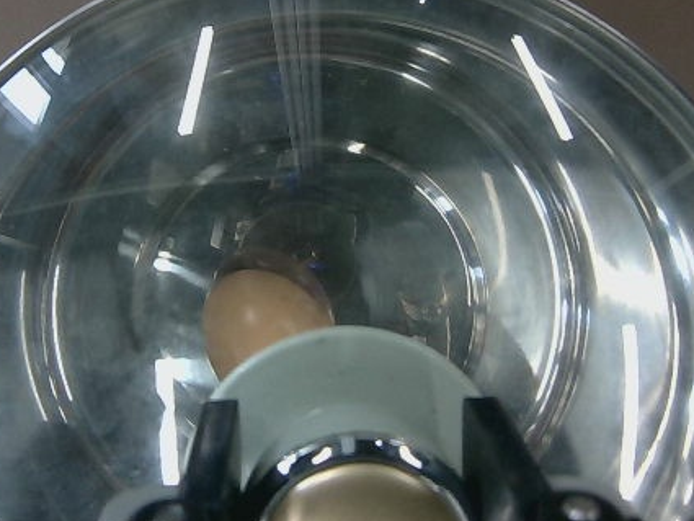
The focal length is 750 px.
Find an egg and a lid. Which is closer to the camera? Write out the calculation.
Egg: at (253, 309), depth ≈ 27.3 cm
Lid: at (123, 147), depth ≈ 23.7 cm
Comparison: 23.7 < 27.3
Answer: lid
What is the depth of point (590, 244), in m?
0.25
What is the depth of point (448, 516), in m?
0.13
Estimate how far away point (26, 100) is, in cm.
19.0
